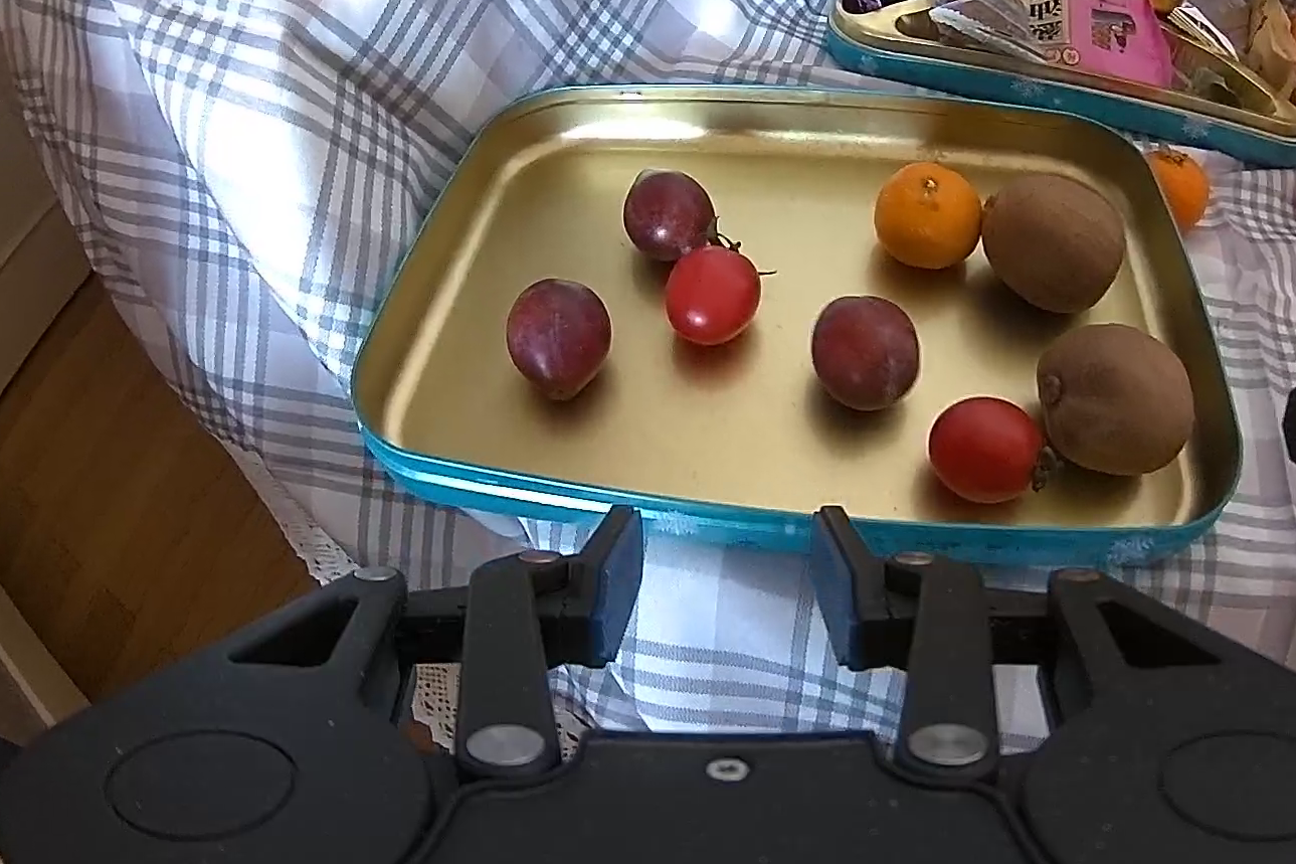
> Which of the dark purple fruit at (558, 326) or the gold tray at (725, 445) would be the wrong answer to 'which is bigger in real life?'
the dark purple fruit
> Would someone be mistaken to describe the gold tray at (725, 445) as smaller than the dark purple fruit at (558, 326)?
yes
